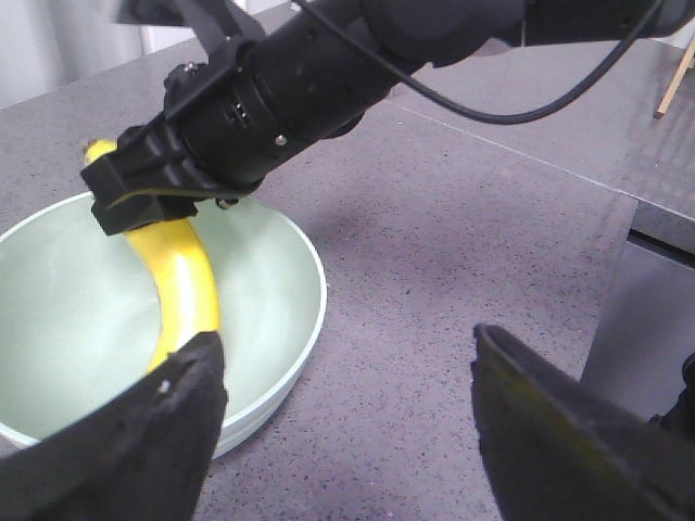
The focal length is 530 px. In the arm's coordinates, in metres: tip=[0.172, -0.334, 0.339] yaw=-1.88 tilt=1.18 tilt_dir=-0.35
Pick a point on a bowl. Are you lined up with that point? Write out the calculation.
Bowl: at (276, 316)
Going straight down, the gripper lands: below the image
Error right in the image ≈ -0.021 m
Error up in the image ≈ 0.170 m
Image right, in the arm's axes = (cos(yaw), sin(yaw)) = (cos(-1.88), sin(-1.88)) = (-0.304, -0.953)
Image up, in the arm's axes = (-sin(yaw), cos(yaw)) = (0.953, -0.304)
Move = error right * image right + error up * image up = -0.021 * (-0.304, -0.953) + 0.170 * (0.953, -0.304) = (0.168, -0.032) m
Goal = tip + move = (0.172, -0.334) + (0.168, -0.032) = (0.340, -0.366) m
Distance to move = sqrt(0.168^2 + (-0.032)^2) = 0.171 m
Lined up (within 0.02 m)? 0.171 >= 0.02, so no
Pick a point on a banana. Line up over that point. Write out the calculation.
Banana: at (184, 286)
Going straight down, the gripper lands: below the image
Error right in the image ≈ -0.079 m
Error up in the image ≈ 0.161 m
Image right, in the arm's axes = (cos(yaw), sin(yaw)) = (cos(-1.88), sin(-1.88)) = (-0.304, -0.953)
Image up, in the arm's axes = (-sin(yaw), cos(yaw)) = (0.953, -0.304)
Move = error right * image right + error up * image up = -0.079 * (-0.304, -0.953) + 0.161 * (0.953, -0.304) = (0.177, 0.026) m
Goal = tip + move = (0.172, -0.334) + (0.177, 0.026) = (0.349, -0.308) m
Distance to move = sqrt(0.177^2 + 0.026^2) = 0.179 m
Lined up already (within 0.02 m)? 0.179 >= 0.02, so no
